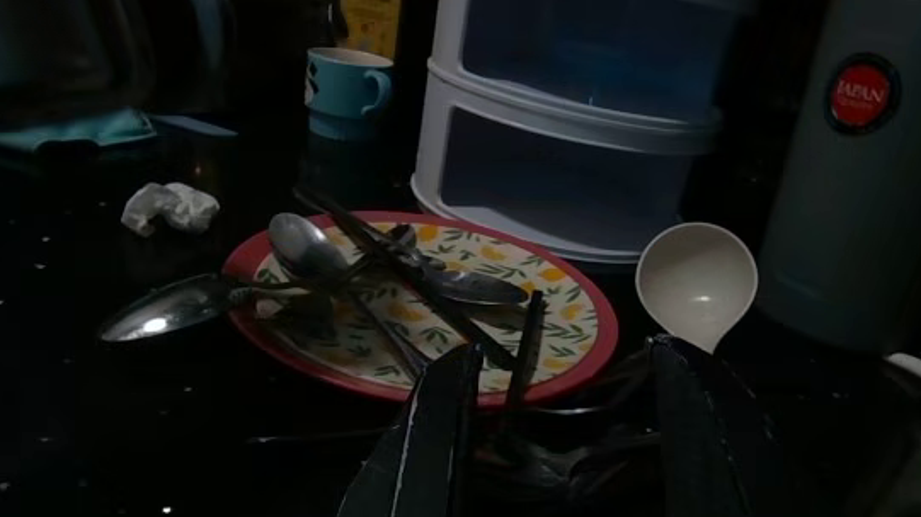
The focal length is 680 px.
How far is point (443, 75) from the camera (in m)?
0.479
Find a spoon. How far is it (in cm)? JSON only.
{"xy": [693, 272], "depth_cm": 42.2}
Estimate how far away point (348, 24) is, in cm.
70.9
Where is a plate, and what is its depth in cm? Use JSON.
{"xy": [349, 357], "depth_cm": 31.8}
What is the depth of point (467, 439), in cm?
8.4
